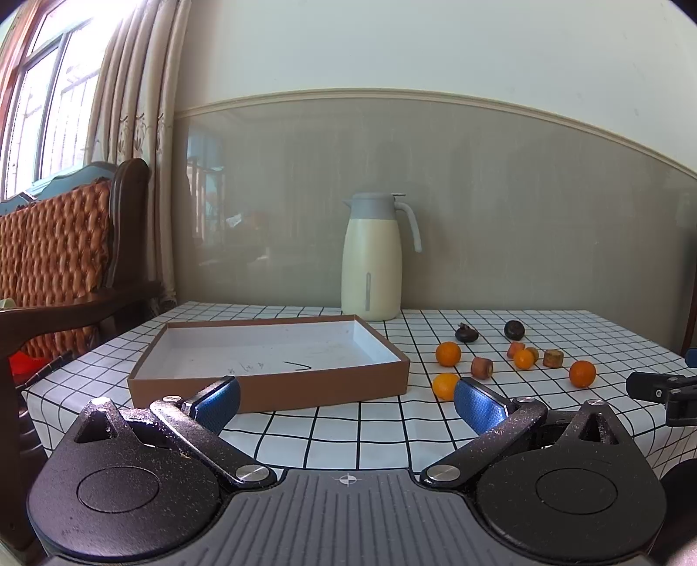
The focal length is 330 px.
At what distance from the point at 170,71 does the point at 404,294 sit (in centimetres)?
94.6

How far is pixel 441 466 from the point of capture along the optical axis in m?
0.063

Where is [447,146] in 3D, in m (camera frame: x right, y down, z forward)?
(0.255, -0.395, 0.744)

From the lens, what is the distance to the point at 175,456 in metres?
0.060

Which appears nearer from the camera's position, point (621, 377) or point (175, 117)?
point (621, 377)

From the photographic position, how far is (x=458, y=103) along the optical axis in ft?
2.344

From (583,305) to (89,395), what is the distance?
1.165m

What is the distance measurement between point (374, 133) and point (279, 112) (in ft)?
0.851

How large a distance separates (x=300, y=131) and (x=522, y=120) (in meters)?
0.612

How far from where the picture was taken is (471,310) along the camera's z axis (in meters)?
0.795

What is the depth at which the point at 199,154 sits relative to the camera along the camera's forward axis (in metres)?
0.781

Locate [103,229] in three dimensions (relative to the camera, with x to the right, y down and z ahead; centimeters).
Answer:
(-61.4, -17.9, 63.8)

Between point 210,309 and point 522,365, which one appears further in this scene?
point 210,309

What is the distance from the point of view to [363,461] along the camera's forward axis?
272 mm

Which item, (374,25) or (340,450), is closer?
(340,450)

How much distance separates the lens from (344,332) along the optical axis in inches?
22.61

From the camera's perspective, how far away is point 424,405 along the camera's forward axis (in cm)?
36.8

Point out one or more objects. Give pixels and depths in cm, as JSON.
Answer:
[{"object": "empty brown cardboard box", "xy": [269, 383], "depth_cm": 34.1}, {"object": "cream thermos jug", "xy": [371, 261], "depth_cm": 67.4}]
